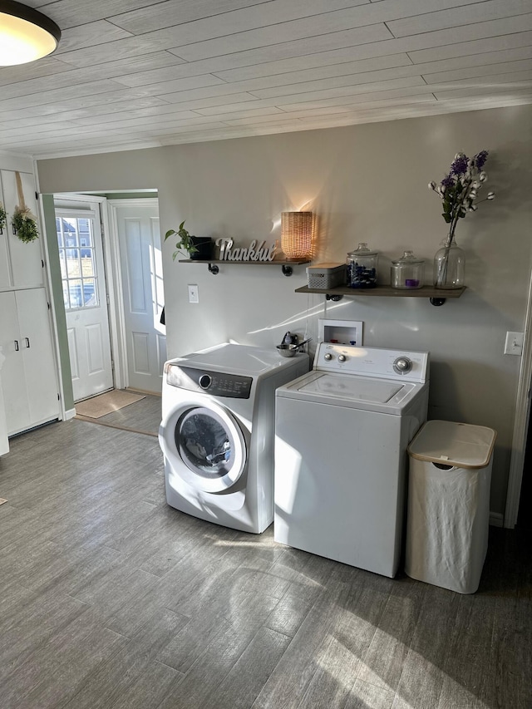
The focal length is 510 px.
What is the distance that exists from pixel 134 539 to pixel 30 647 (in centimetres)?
76

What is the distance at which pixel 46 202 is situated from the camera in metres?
4.10

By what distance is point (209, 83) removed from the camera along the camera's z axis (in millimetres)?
1993

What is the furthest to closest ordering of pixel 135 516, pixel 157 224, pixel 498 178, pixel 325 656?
pixel 157 224
pixel 135 516
pixel 498 178
pixel 325 656

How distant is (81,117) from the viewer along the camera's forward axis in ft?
8.55

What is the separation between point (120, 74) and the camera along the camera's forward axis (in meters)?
1.85

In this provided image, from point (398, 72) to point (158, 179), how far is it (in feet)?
6.68

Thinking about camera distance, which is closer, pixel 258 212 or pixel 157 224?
pixel 258 212

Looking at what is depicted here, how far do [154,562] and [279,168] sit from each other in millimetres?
2305

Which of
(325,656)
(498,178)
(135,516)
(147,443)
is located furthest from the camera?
(147,443)

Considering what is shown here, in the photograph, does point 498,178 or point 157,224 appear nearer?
point 498,178

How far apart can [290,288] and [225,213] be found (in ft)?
2.18

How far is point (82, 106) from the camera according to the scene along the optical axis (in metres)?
2.36

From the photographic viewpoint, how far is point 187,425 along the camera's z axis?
2869 mm

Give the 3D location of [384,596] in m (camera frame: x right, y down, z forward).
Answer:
(0.53, 1.09, 2.27)

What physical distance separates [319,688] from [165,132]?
2971 mm

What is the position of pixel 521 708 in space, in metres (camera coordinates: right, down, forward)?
(0.86, 1.19, 1.71)

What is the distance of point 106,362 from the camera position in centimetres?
521

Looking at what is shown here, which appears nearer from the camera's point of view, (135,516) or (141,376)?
(135,516)

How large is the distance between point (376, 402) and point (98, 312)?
3.55 meters

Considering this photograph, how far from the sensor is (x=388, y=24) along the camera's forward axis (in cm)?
144

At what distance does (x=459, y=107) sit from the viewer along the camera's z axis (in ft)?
8.01

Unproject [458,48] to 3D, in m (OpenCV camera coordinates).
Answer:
(0.62, -0.99, 1.64)
